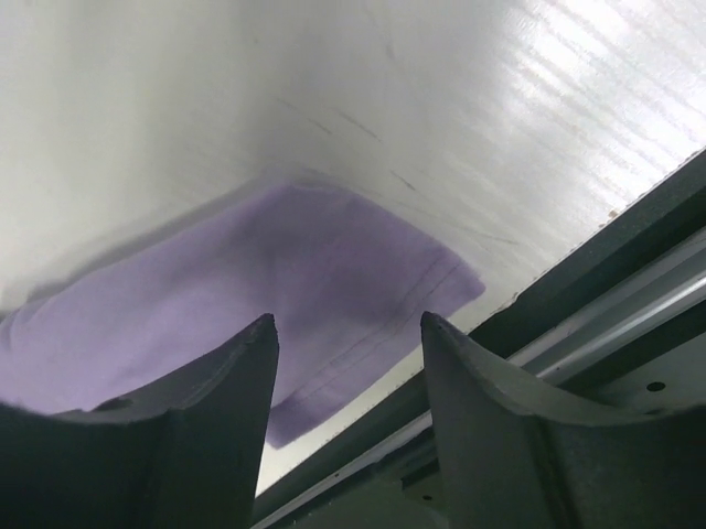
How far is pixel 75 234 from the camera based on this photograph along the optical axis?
0.505 ft

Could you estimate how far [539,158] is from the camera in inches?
4.62

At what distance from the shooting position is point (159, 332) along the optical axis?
0.173 meters

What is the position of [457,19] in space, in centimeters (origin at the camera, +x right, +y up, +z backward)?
(2.4, 5.8, -9.8)

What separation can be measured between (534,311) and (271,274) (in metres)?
0.098

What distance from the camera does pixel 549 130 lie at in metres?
0.112

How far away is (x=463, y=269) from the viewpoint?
146 mm

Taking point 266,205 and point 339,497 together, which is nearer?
point 266,205

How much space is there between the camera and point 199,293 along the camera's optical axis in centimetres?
16.3

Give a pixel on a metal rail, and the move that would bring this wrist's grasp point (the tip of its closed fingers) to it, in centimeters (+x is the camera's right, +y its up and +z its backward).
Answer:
(574, 320), offset (8.7, -0.2, -1.7)

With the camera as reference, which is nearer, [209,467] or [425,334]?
[209,467]

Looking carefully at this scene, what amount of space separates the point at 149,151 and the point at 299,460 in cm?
19.3

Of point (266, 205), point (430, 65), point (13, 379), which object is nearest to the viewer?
point (430, 65)

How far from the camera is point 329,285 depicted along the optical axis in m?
0.157

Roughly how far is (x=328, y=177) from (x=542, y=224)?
0.067 m

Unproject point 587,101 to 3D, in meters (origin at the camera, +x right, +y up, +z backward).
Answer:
(0.058, 0.042, -0.106)

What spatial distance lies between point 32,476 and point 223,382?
0.153ft

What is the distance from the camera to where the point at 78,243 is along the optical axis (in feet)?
0.514
